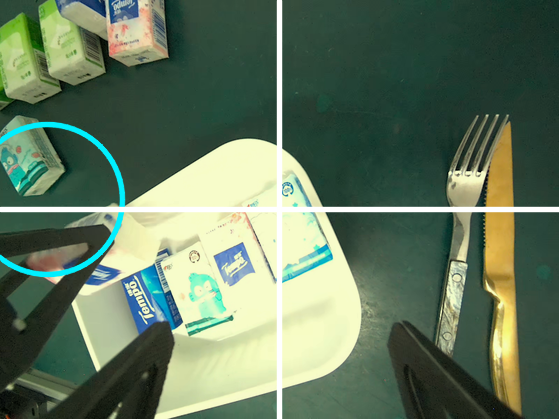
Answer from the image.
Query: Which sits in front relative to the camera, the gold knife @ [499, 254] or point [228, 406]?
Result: gold knife @ [499, 254]
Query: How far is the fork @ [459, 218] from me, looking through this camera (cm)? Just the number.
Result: 19.6
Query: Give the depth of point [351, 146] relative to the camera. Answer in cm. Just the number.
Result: 21.4
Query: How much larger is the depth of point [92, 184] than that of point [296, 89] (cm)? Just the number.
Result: 6.3
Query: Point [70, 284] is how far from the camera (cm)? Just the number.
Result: 12.5
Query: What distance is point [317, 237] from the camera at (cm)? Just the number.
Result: 19.5
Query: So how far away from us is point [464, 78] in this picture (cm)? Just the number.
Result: 19.2
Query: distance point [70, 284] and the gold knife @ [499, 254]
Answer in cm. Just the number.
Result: 29.6
